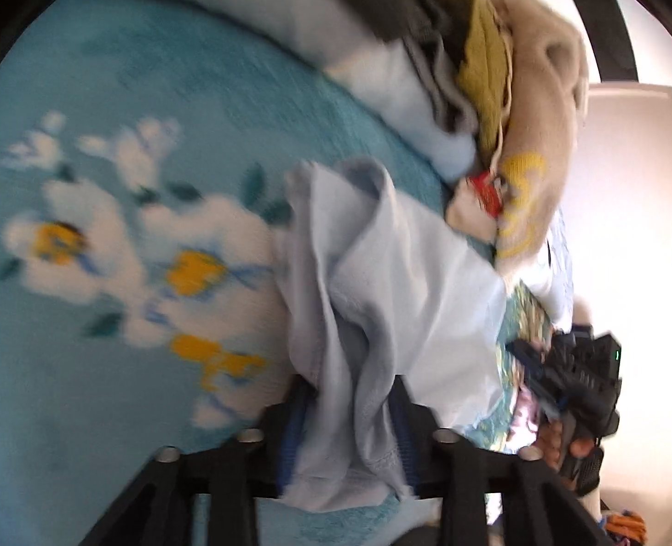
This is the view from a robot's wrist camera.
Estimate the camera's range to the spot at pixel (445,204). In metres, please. 0.249 m.
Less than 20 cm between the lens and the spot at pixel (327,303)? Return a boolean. True
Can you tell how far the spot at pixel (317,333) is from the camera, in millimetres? 112 mm.
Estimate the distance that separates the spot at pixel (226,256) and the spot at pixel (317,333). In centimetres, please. 5.3 cm.
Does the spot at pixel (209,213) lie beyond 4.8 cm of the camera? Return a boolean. True
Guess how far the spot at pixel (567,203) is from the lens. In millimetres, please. 1775 mm.
